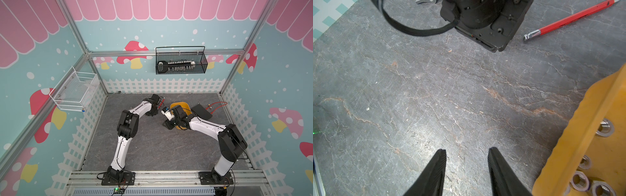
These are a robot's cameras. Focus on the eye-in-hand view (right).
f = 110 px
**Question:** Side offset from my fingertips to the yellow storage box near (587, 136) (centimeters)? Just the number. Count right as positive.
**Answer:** 11.8

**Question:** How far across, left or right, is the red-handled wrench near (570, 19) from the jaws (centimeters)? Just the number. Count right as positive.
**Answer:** 18.3

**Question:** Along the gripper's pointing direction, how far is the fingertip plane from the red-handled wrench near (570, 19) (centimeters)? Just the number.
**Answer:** 17.2

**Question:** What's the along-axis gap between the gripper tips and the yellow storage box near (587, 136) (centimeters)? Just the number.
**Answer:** 1.9

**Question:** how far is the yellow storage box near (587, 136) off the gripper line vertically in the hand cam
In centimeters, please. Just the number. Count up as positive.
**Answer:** 0.6

